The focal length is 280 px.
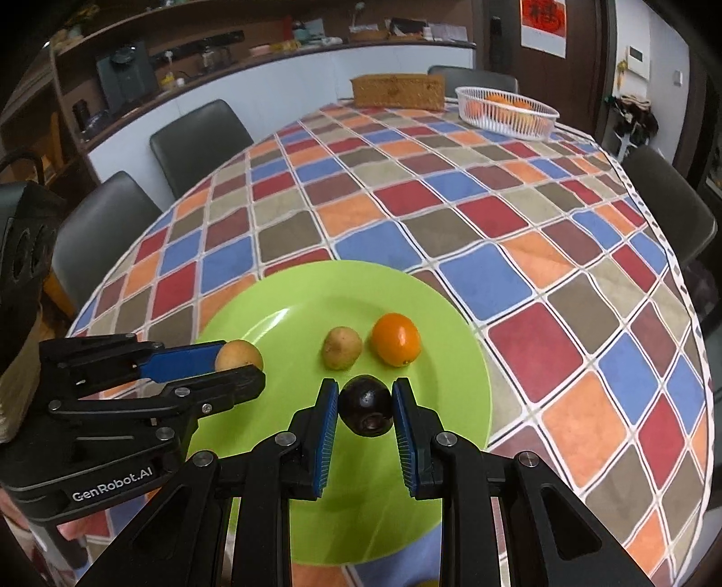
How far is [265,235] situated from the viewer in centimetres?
29.9

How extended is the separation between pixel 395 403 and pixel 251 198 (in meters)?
0.37

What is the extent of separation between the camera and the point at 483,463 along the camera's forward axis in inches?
2.55

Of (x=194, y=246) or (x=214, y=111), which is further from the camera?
(x=214, y=111)

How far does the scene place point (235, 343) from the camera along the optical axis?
14.0 centimetres

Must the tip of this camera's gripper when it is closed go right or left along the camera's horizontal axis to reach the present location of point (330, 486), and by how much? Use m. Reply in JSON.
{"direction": "left", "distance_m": 0.022}

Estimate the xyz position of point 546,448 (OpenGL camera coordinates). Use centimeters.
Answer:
(12.1, -9.1, -14.0)

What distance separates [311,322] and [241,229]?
0.627 feet

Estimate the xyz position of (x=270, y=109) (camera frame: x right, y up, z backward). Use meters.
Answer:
(-0.459, 0.973, -1.029)

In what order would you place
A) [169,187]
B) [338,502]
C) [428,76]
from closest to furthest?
[338,502]
[428,76]
[169,187]

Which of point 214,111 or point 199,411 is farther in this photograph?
point 214,111

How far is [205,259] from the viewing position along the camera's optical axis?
0.951 feet

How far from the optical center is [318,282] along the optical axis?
221mm

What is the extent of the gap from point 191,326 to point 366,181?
0.28m

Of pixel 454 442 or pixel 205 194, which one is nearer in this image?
pixel 454 442

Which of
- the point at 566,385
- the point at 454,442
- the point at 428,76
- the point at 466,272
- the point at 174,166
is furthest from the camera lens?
the point at 174,166

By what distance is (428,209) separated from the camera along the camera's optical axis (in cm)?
29.5

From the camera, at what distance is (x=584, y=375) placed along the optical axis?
16.4cm

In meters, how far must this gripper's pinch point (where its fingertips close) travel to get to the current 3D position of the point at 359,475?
0.06

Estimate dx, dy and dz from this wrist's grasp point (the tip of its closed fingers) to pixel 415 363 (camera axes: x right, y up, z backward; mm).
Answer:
(32, 2, -52)

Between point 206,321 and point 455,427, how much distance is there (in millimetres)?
227

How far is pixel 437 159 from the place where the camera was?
37.7 cm

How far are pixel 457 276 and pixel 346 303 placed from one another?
0.10 meters

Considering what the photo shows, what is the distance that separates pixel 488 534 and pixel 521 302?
0.678 ft

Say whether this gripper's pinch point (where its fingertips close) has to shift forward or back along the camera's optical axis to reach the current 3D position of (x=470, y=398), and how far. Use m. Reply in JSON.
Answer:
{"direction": "forward", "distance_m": 0.024}

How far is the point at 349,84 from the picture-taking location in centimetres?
136.1

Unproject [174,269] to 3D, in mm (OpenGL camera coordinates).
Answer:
(-243, 54, -292)
